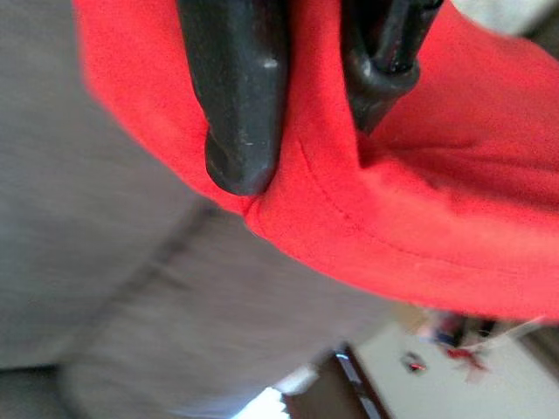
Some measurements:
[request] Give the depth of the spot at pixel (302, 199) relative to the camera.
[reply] Roughly 6.8 centimetres
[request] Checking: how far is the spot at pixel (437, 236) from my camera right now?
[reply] Roughly 6.5 centimetres
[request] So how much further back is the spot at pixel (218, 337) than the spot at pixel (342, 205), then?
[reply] Roughly 37.1 centimetres
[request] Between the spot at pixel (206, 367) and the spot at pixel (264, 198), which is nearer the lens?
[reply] The spot at pixel (264, 198)
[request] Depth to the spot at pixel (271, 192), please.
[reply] Roughly 7.7 centimetres
